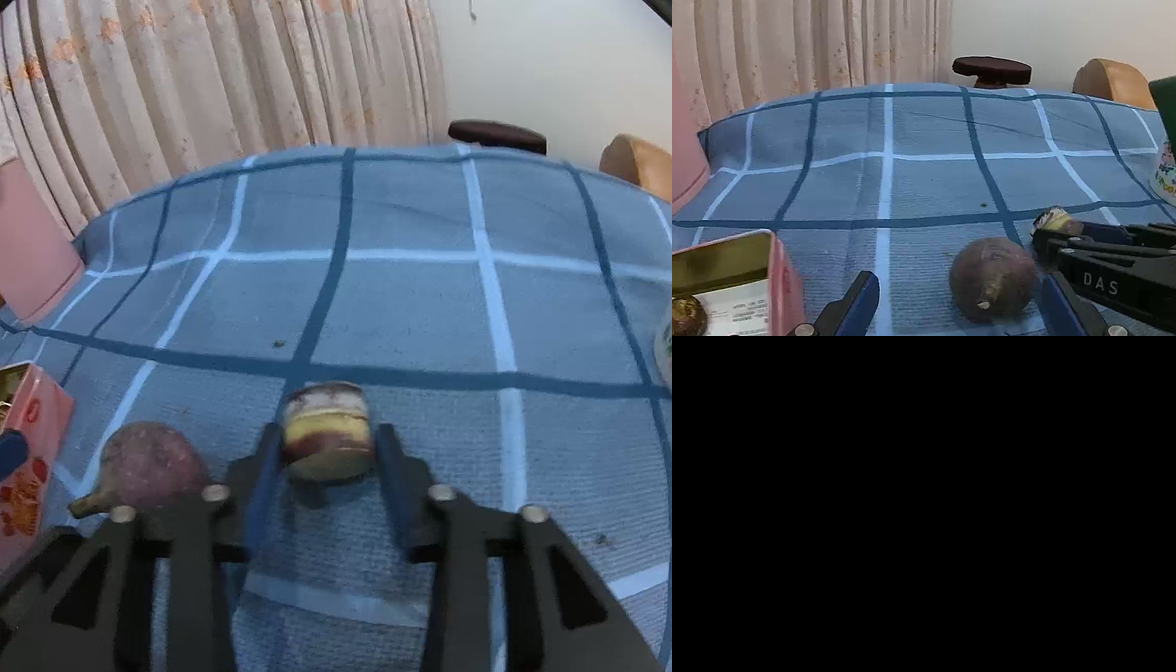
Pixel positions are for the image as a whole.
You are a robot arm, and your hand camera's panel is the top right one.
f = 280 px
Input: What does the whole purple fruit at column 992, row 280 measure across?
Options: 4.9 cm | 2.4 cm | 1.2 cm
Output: 4.9 cm
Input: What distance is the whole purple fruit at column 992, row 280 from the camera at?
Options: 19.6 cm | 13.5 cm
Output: 13.5 cm
